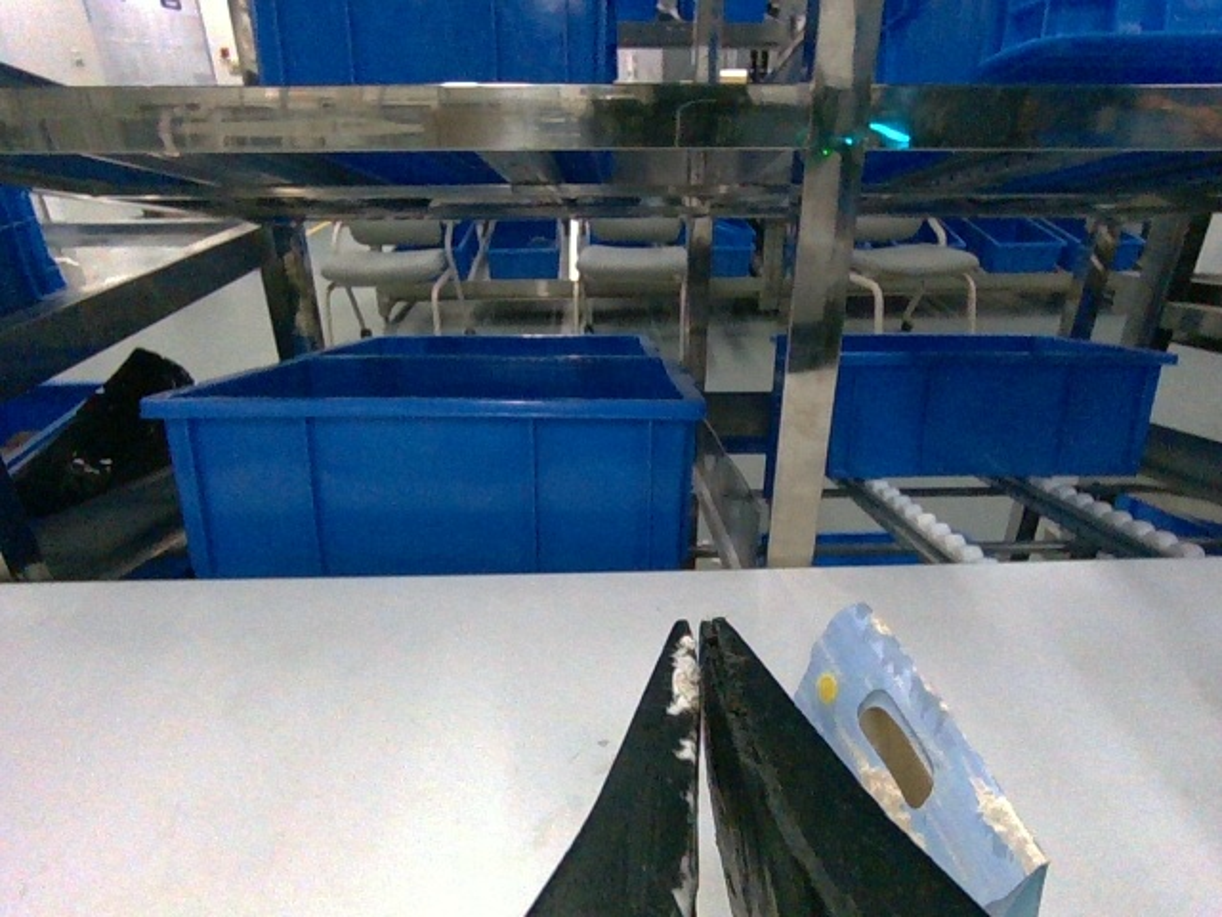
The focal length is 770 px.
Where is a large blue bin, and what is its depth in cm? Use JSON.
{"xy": [340, 467], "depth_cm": 64.7}
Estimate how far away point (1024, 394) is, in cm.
100.7
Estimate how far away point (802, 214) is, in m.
0.505
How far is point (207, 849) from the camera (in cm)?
38.9
